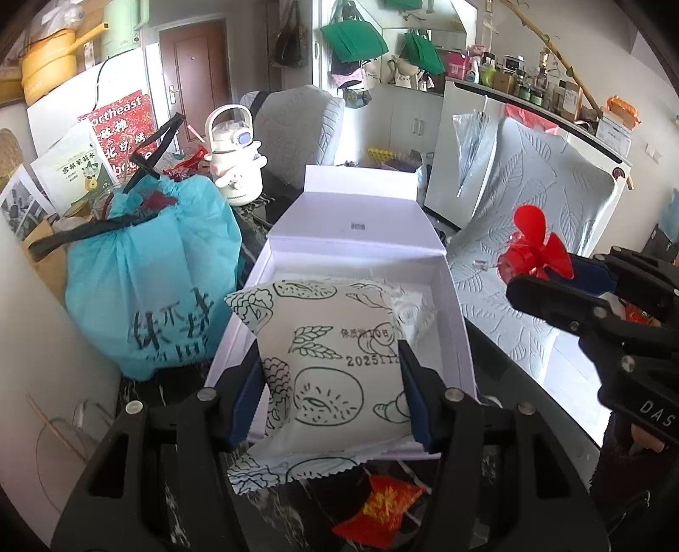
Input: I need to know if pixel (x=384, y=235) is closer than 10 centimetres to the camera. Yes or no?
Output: No.
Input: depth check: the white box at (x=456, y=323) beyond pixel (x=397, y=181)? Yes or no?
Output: No.
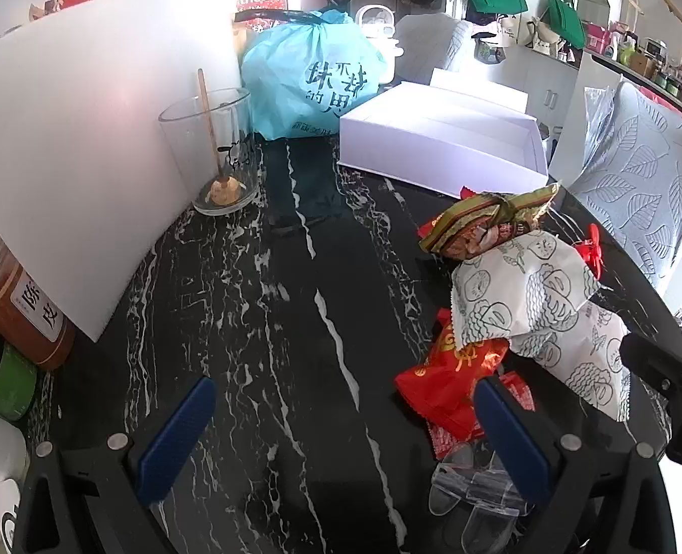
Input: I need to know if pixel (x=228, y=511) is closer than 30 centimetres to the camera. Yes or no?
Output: Yes.
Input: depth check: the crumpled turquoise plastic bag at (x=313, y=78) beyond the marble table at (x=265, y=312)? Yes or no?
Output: Yes.
